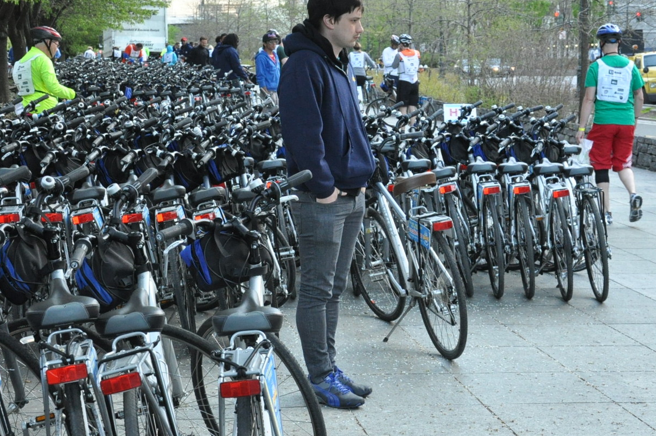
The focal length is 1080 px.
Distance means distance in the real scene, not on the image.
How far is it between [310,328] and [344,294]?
2721 mm

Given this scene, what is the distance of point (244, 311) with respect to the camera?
338cm

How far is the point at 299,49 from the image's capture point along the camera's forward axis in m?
4.99

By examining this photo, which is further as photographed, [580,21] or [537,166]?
[580,21]

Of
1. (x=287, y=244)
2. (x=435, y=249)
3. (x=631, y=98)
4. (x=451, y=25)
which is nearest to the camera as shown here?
(x=435, y=249)

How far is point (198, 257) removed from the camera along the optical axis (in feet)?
15.6

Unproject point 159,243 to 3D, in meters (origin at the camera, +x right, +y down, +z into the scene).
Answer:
(-1.02, 0.15, 6.58)

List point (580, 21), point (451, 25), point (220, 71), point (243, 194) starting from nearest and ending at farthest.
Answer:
point (243, 194), point (580, 21), point (220, 71), point (451, 25)

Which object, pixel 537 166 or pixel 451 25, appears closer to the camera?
pixel 537 166

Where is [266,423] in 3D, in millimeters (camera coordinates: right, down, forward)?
(-186, 621, 3270)

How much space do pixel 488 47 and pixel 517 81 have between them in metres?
2.34

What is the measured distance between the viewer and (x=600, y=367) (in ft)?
19.3

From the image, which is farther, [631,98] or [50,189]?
[631,98]

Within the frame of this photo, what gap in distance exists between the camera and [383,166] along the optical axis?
20.0 feet

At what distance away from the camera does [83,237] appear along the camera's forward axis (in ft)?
12.8

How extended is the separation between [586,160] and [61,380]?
30.9 feet

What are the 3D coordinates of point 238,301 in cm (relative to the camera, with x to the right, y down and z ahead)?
(-46, 43, 562)

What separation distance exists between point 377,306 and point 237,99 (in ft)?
27.5

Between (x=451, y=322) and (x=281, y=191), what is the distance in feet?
4.73

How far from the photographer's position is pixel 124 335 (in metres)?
3.30

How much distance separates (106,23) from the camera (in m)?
53.1

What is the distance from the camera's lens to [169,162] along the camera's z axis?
7428 millimetres

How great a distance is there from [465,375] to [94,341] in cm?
253
